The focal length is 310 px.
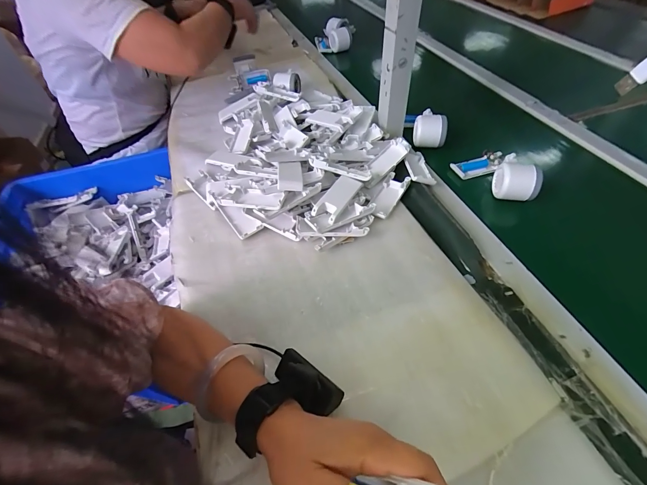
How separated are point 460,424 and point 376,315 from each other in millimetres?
136

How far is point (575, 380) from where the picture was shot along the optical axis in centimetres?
33.3

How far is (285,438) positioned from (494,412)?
214 mm

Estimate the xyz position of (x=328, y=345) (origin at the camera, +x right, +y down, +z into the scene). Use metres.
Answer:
(0.006, 0.120, 0.364)

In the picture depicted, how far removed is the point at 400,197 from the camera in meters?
0.51

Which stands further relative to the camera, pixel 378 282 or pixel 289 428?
pixel 378 282

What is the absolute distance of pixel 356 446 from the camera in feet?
0.69

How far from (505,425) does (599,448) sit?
0.08 m

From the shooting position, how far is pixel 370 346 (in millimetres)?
363

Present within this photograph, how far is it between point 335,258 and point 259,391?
0.724ft

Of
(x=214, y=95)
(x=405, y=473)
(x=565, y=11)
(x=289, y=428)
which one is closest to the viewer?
(x=405, y=473)

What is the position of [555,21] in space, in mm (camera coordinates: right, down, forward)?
(807, -767, 1085)

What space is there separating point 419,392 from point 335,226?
0.761 feet

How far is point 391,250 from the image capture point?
447 millimetres

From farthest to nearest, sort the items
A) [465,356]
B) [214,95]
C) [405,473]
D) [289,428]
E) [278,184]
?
[214,95] > [278,184] > [465,356] > [289,428] > [405,473]

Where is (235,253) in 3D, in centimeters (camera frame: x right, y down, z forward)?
(-13.2, 1.7, 47.0)

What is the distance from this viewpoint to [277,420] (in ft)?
0.81

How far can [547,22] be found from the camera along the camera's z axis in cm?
107.0

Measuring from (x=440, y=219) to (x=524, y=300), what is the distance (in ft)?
0.50

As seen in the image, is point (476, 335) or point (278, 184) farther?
point (278, 184)

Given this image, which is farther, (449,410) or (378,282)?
(378,282)

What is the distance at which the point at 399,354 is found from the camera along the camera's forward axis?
1.160 feet

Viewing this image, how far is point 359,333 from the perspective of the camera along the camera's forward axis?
14.66 inches
